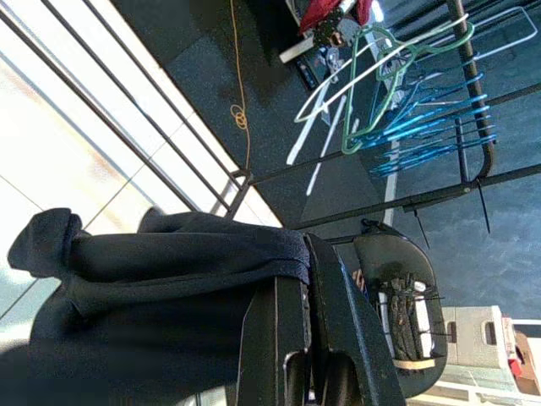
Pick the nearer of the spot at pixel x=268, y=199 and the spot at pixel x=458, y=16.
the spot at pixel x=458, y=16
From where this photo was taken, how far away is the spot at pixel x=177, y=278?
around 107 mm
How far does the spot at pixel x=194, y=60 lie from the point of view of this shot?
around 1245 mm
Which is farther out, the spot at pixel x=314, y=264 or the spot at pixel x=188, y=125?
the spot at pixel x=188, y=125
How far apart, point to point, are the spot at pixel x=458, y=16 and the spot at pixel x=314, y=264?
around 724 mm
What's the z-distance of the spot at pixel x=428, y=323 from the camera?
around 992 mm
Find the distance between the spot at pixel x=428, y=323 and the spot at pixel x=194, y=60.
around 1175 mm
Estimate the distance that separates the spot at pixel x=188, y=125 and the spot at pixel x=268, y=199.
around 478 mm
